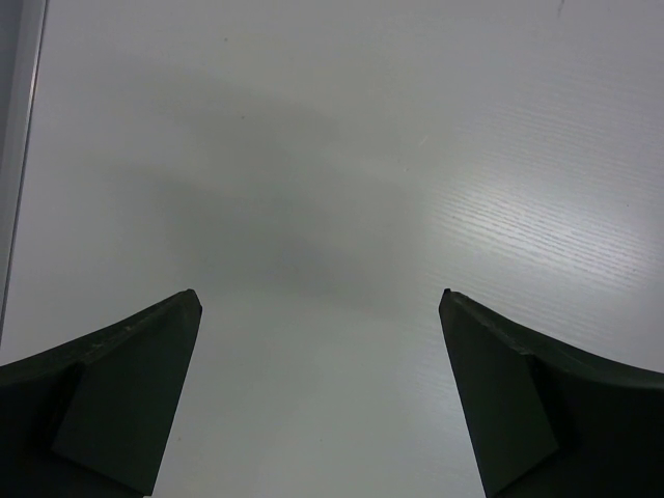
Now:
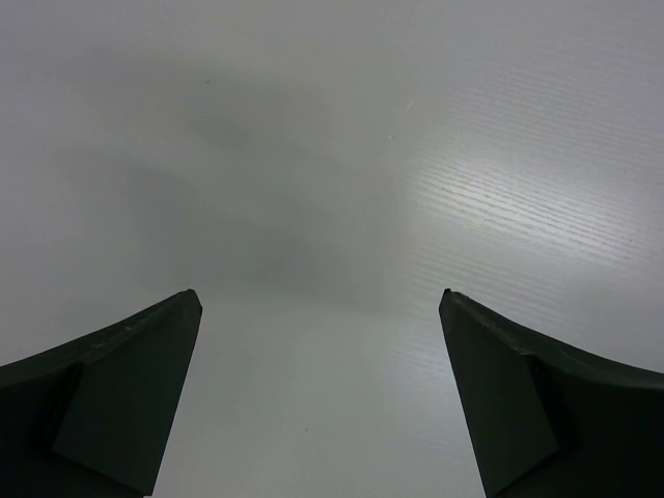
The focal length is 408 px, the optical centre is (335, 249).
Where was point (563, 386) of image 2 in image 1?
on the gripper
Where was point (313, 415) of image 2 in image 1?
[328, 427]
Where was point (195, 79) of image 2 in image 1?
[231, 115]
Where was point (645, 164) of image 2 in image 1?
[646, 198]
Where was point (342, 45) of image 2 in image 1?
[364, 86]
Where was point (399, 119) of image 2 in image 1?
[414, 153]
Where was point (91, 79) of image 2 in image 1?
[141, 114]
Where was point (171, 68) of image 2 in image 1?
[211, 105]
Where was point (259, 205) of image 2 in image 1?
[284, 229]
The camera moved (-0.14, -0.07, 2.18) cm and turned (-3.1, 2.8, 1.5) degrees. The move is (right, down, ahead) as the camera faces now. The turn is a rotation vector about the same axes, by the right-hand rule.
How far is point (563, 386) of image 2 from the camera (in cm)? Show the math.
Same point in image 1: it moves with the camera, so can't triangulate
Depth ≈ 6.9 cm
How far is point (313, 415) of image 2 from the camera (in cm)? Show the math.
Same point in image 1: (328, 427)
Lens distortion: small
Without the rotation = (328, 427) rotated by (3.1, -2.8, -1.5) degrees = (313, 402)
Disparity in y = 402 − 415 = -13 px
Pixels from centre = 402 − 249 = 153 px
Depth = (focal length × move down − pixels from centre × move ahead) / disparity = (408 × (-0.07) − 153 × 2.18) / (-13) = (-28.56 − 333.54) / (-13) = -362.1 / (-13) = 27.9 cm
